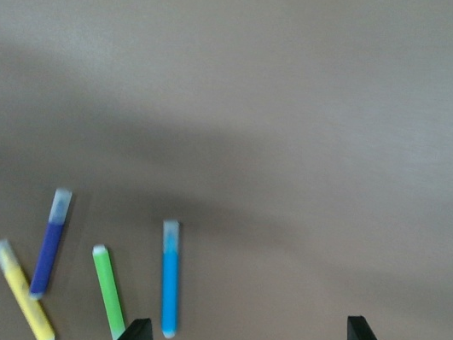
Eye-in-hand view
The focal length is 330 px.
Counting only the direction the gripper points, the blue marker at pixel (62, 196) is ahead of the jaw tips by 8 inches.
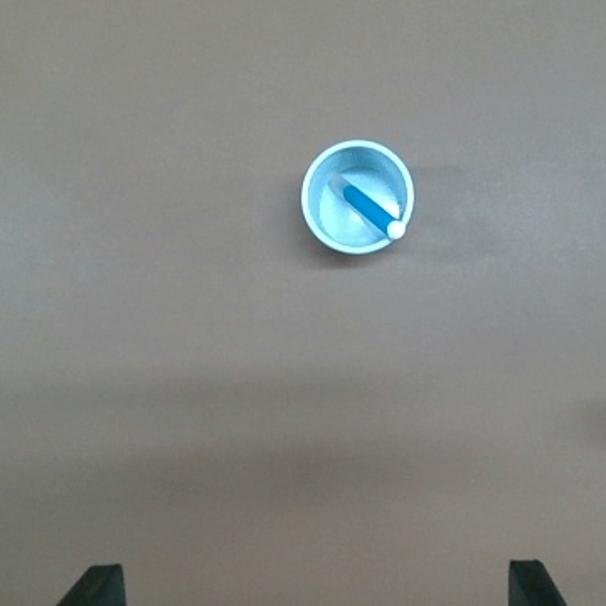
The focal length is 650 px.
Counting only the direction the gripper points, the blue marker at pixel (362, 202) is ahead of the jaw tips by 16 inches.
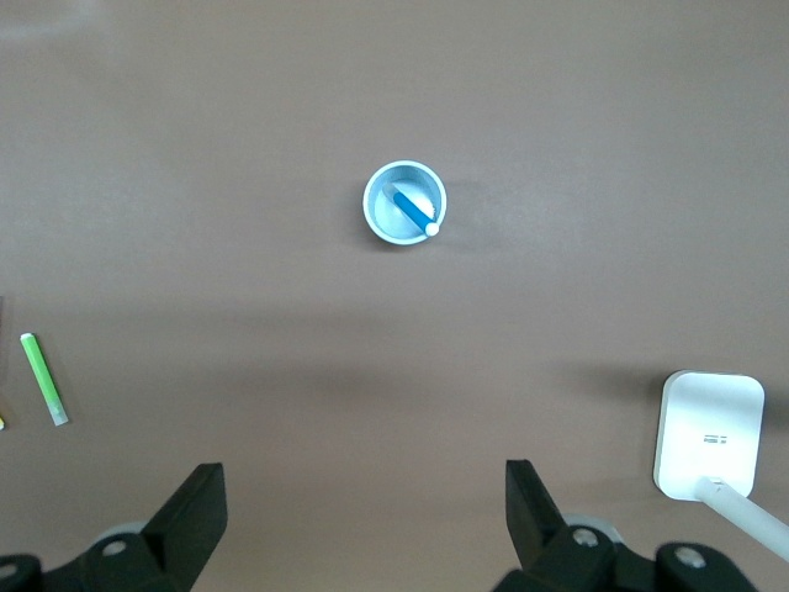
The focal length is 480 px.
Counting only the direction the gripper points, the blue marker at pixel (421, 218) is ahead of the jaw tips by 14 inches.
